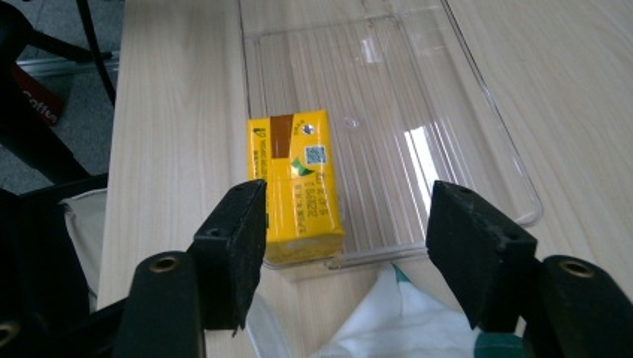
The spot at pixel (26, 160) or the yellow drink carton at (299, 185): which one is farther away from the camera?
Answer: The spot at pixel (26, 160)
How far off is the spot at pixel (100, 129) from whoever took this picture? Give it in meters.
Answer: 1.088 m
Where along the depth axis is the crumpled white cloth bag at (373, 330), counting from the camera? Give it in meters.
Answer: 0.190 m
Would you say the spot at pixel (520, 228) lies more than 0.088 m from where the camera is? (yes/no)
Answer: No
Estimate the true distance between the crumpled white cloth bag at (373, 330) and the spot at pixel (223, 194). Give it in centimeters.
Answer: 15.5 cm
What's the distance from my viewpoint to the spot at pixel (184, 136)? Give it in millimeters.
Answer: 293 mm
